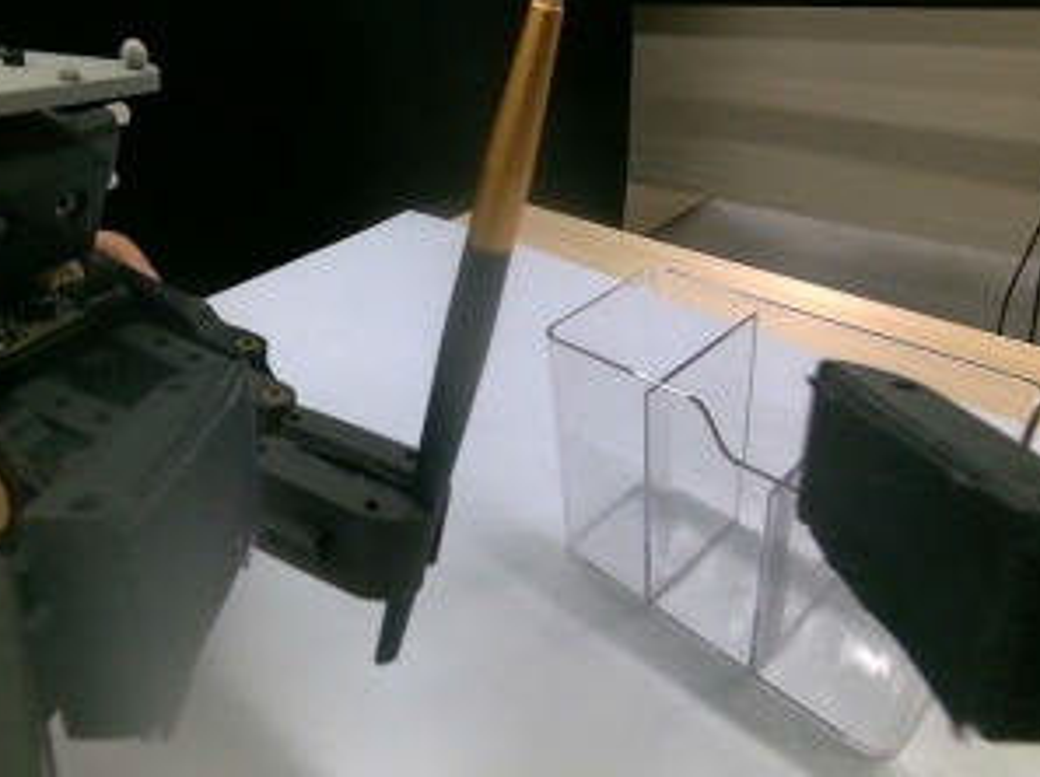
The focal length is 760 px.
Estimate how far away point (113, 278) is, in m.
0.186
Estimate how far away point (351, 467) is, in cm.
15.4
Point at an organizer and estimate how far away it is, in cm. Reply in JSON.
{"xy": [695, 505], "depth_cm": 22.6}
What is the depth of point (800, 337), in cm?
24.1
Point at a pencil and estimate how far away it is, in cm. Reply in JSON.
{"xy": [509, 155], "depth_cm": 10.4}
